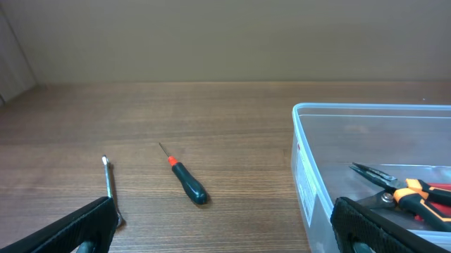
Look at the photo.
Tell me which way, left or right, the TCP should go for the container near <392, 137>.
To line up with the container near <392, 137>, the gripper must shift right.
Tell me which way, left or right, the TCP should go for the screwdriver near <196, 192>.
To line up with the screwdriver near <196, 192>, the gripper must shift left.
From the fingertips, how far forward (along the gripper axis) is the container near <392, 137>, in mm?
The along-axis distance from the fingertips to the container near <392, 137> works out to 209 mm.
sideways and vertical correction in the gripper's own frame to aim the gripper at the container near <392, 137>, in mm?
The alignment correction needed for the container near <392, 137> in the gripper's own frame is 233 mm right and 81 mm down.
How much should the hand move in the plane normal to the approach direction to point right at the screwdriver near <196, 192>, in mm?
The sideways and vertical offset from the gripper's axis to the screwdriver near <196, 192> is 37 mm left and 131 mm down.
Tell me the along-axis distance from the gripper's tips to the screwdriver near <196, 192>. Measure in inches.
Moving straight along its axis, the tool tip reaches the level of the screwdriver near <196, 192> after 6 in.
